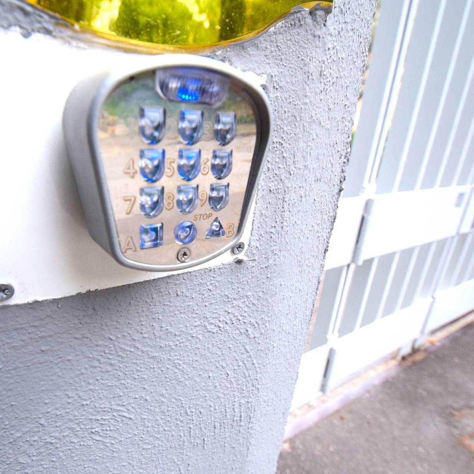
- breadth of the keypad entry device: 95 mm
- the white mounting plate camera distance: 189 mm
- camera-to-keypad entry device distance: 198 mm
